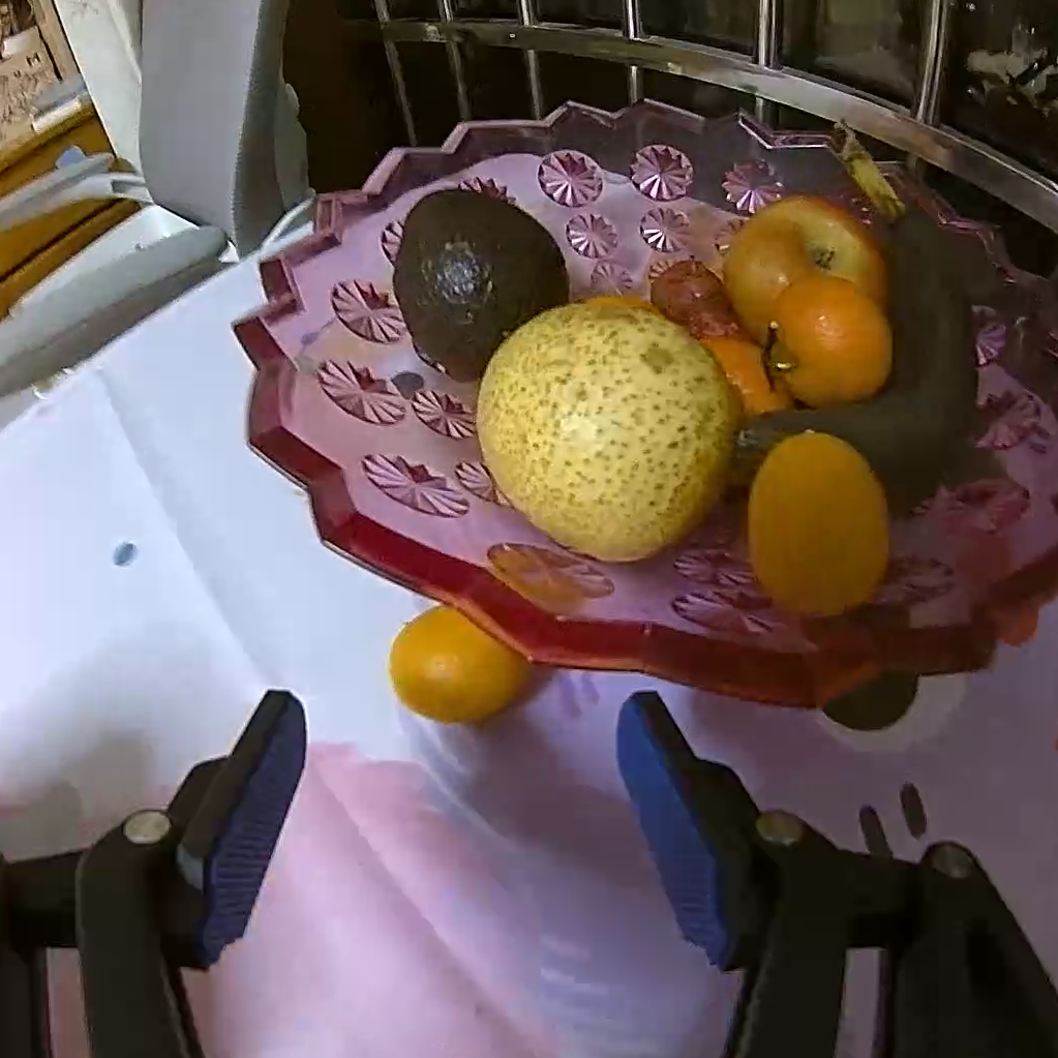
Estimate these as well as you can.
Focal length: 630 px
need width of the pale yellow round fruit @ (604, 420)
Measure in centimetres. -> 6 centimetres, roughly.
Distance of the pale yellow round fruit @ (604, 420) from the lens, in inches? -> Somewhere near 5 inches.
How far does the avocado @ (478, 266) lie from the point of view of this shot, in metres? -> 0.17 metres, roughly.
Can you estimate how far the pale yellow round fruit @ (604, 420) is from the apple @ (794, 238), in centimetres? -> Estimated: 12 centimetres.
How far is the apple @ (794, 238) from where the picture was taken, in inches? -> I'd estimate 7 inches.
